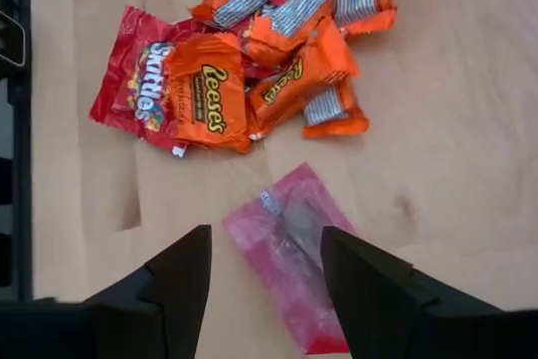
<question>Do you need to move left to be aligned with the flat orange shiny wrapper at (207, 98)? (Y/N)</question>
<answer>Y</answer>
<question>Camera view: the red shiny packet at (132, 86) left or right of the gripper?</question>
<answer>left</answer>
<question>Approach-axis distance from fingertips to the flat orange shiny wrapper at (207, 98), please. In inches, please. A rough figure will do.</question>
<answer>5 inches</answer>
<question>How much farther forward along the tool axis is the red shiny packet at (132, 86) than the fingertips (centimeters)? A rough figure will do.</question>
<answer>14 centimeters</answer>
